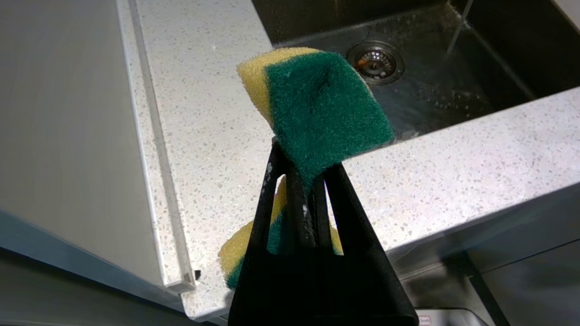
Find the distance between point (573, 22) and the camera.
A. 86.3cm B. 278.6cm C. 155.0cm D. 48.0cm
D. 48.0cm
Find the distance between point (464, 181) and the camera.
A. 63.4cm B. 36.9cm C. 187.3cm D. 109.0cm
B. 36.9cm
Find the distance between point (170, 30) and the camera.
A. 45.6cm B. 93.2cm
A. 45.6cm
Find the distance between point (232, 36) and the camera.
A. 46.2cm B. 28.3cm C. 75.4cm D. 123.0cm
A. 46.2cm
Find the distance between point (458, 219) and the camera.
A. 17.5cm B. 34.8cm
B. 34.8cm
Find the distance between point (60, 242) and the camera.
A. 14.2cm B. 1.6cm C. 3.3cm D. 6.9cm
A. 14.2cm
